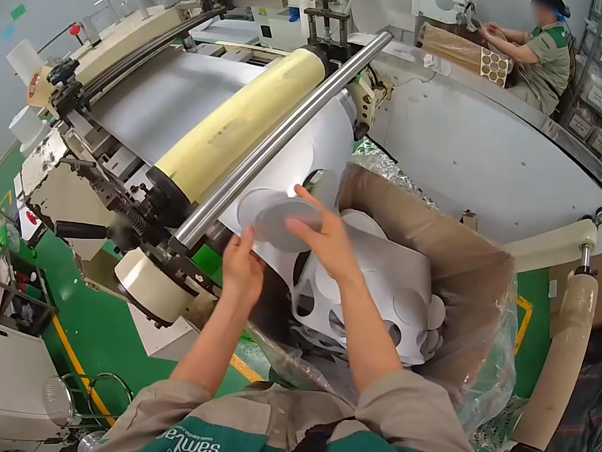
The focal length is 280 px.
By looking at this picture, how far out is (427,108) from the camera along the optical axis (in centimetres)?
61.8

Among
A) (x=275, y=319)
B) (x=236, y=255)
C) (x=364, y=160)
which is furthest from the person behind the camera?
(x=364, y=160)

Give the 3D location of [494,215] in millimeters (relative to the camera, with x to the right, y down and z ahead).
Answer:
(617, -28, 739)

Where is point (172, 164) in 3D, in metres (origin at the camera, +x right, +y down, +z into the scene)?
(-0.186, -0.090, 0.370)

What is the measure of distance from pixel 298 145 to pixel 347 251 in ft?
0.69

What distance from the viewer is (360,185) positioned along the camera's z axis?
0.84m

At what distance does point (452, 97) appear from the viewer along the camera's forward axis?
0.55 meters

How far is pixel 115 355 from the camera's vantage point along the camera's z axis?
6.122 ft

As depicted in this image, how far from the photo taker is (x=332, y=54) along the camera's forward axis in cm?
51.0

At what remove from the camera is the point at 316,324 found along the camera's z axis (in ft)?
1.96

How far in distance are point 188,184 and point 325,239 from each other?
0.21 meters

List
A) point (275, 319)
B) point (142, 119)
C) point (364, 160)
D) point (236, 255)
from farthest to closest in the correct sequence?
point (364, 160) → point (275, 319) → point (142, 119) → point (236, 255)

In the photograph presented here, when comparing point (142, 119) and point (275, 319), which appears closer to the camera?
point (142, 119)

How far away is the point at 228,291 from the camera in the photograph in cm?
37.4

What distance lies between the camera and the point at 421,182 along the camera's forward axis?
2.696 feet

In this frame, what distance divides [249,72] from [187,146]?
14.29 inches

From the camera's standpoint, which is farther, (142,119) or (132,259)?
(142,119)

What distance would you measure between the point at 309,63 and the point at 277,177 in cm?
23.0

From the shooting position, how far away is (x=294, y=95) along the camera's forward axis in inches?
17.33

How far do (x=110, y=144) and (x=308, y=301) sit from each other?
24.88 inches

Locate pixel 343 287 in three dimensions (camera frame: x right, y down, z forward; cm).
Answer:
(5.9, 8.4, 37.7)

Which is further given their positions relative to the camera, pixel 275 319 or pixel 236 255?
pixel 275 319

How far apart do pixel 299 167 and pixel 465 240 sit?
505 mm
